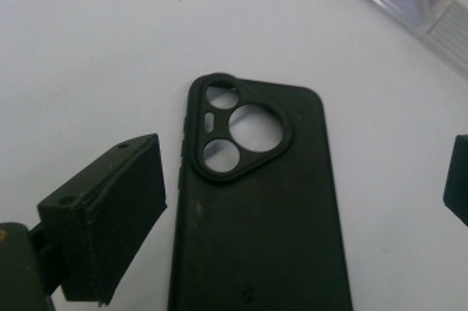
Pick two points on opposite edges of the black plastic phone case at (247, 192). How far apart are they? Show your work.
True size ≈ 7.5 cm
Endpoints: (180, 192), (334, 192)
Size in the image = 334 - 180 = 154 px
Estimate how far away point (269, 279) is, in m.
0.128
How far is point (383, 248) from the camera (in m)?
0.158
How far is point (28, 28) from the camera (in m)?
0.167
